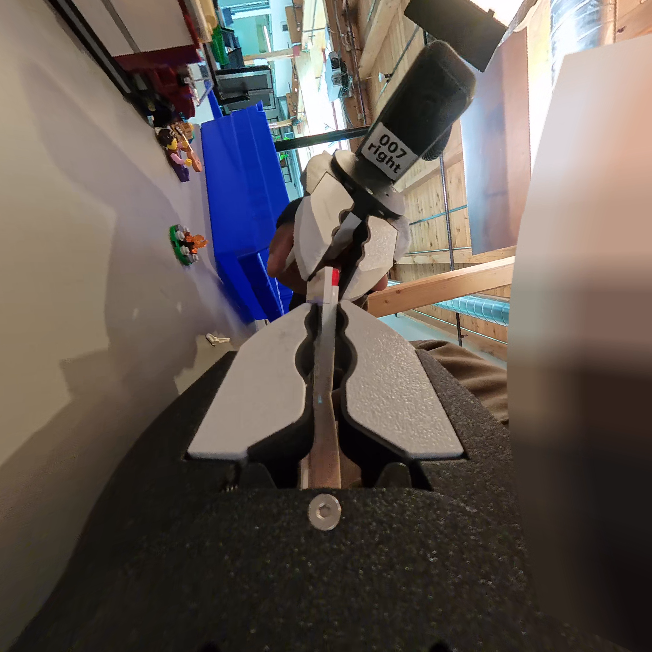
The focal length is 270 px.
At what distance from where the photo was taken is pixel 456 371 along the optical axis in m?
0.344

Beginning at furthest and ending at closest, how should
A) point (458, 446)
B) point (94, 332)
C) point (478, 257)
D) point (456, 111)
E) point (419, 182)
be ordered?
1. point (419, 182)
2. point (478, 257)
3. point (456, 111)
4. point (94, 332)
5. point (458, 446)

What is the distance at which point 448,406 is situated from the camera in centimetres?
7.5

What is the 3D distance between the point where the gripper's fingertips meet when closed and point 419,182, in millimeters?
4989

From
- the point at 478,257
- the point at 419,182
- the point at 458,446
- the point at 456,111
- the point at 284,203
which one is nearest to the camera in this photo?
the point at 458,446

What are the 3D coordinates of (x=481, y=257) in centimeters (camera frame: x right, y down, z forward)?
(179.9, -79.8, 317.5)

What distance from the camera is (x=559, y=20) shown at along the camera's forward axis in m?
1.436

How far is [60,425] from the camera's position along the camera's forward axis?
0.088m

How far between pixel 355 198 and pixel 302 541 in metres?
0.211

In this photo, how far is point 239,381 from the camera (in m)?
0.083

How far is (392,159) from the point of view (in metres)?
0.223

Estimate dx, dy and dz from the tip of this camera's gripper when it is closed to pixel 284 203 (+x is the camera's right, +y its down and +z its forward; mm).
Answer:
(-51, -143, 197)

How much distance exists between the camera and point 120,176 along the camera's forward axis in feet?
0.526

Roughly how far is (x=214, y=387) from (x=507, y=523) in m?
0.076

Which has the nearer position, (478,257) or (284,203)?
(284,203)

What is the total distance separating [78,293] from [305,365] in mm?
95

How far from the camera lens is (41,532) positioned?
2.96 inches

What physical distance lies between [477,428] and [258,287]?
0.339 metres

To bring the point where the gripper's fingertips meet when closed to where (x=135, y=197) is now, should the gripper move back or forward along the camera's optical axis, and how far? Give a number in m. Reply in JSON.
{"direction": "forward", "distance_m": 0.028}

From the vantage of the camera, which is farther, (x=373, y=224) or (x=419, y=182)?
(x=419, y=182)

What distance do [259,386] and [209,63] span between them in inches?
9.92

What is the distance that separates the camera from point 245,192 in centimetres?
35.8

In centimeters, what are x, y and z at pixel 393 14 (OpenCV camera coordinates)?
(103.6, -478.9, 420.4)

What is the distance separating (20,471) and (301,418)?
0.077 meters

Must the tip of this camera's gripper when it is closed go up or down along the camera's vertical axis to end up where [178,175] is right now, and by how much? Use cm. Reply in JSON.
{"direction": "up", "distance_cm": 13.5}

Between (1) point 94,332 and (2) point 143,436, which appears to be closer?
(2) point 143,436

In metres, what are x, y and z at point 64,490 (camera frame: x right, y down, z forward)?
(-0.080, 0.050, 0.084)
